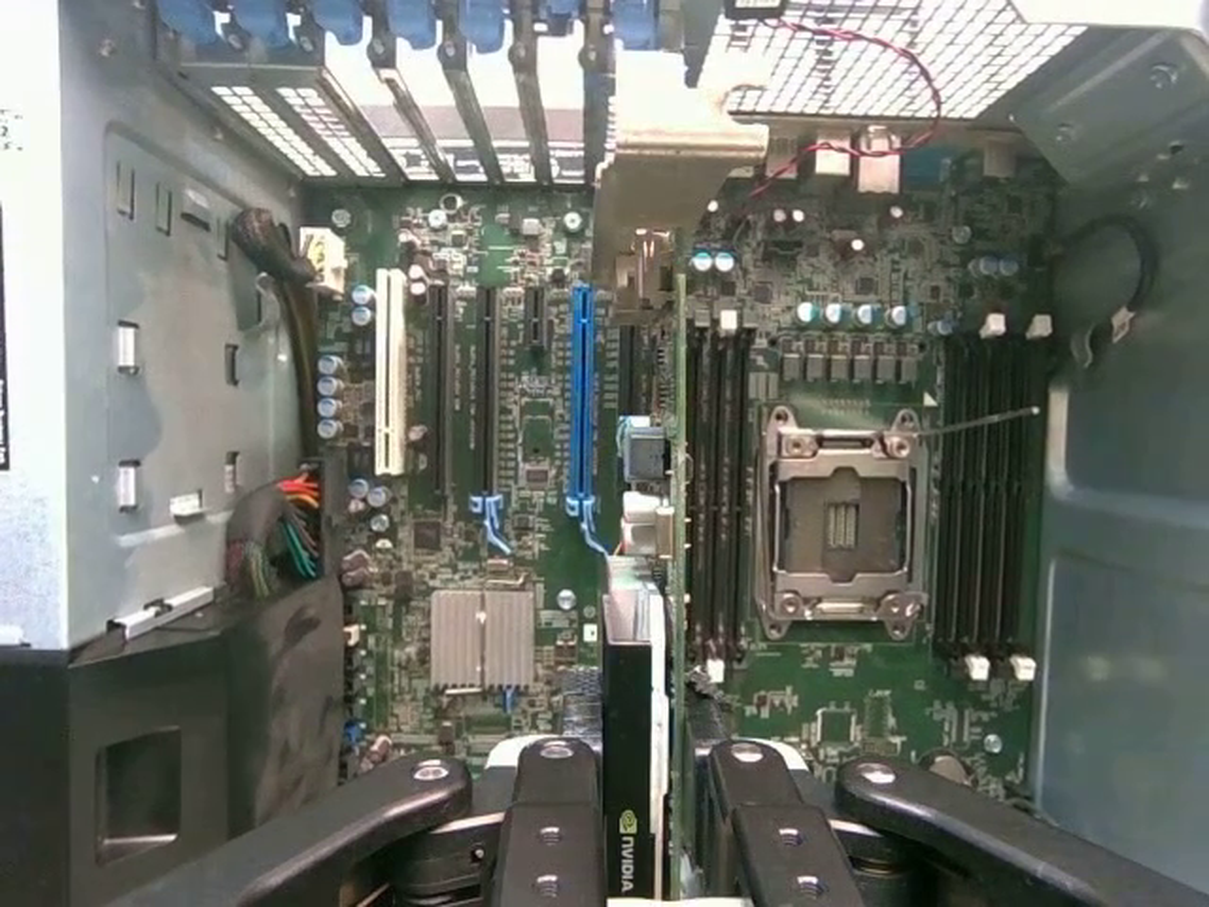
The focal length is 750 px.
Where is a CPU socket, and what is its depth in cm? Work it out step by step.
Pixel: (837, 492)
Endpoints: (839, 619), (842, 430)
Span in pixels = √((842 - 839)² + (619 - 430)²) = 189 px
Actual span ≈ 8.4 cm
Distance from the camera = focal length · actual span / span in pixels = 750 · 8.4 / 189 = 33.3 cm
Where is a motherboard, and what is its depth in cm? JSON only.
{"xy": [858, 341], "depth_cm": 32.6}
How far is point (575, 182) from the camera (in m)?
0.32
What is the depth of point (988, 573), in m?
0.33
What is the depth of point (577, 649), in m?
0.33
